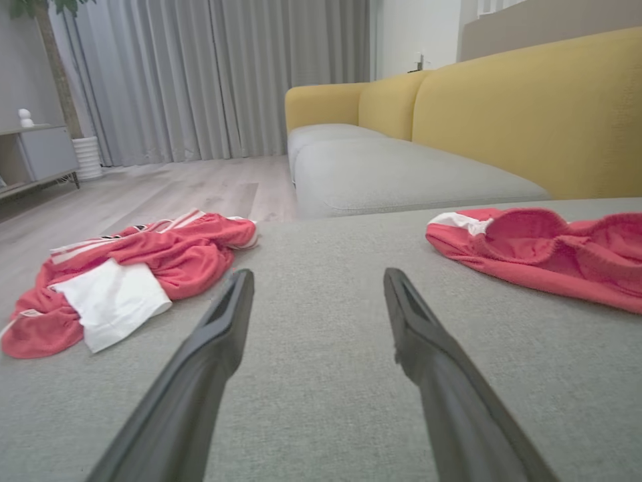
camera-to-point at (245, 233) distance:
15 in
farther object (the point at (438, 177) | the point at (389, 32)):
the point at (389, 32)
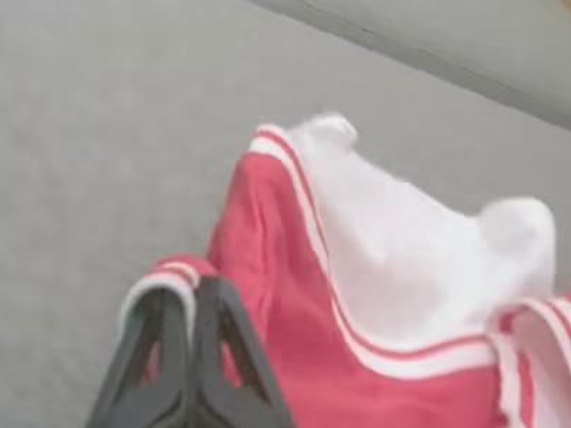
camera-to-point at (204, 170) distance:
9 in
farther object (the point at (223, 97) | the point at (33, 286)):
the point at (223, 97)
